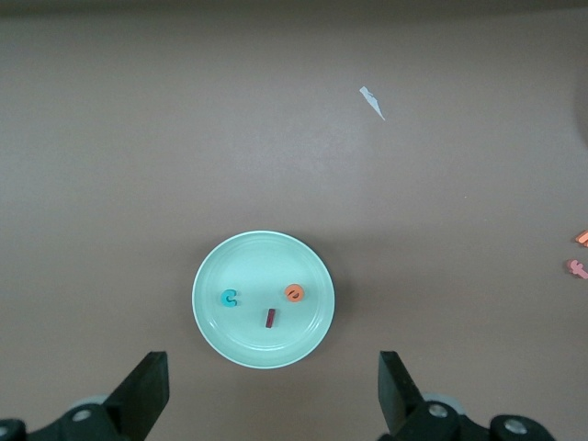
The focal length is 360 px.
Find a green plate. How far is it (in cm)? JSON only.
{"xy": [255, 264], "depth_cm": 50.9}
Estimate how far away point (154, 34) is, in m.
0.484
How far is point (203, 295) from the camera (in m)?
0.503
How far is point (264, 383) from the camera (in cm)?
53.2
